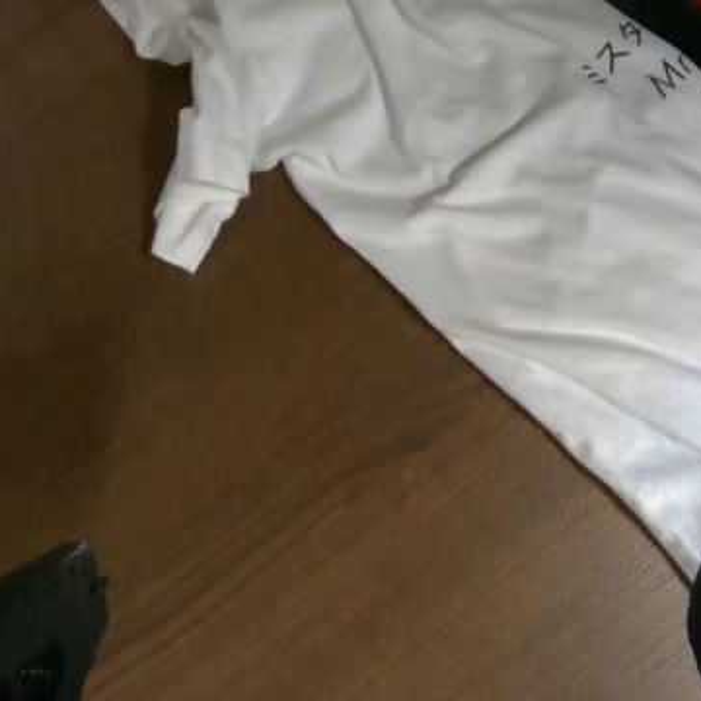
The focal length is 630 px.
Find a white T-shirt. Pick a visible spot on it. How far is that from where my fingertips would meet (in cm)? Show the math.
Where the fingertips would meet: pixel (394, 580), depth ≈ 9.5 cm
White T-shirt: pixel (524, 156), depth ≈ 30.9 cm
Forward = object depth - fingertip depth = 30.9 - 9.5 = 21.4 cm
Right of the fingertips ≈ 6.3 cm
Down from the fingertips ≈ -12.9 cm
Distance = sqrt(forward^2 + right^2 + down^2) = sqrt(21.4^2 + 6.3^2 + (-12.9)^2) = 25.8 cm
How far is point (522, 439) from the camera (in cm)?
31.3
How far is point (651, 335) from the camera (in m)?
0.296
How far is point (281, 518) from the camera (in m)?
0.307
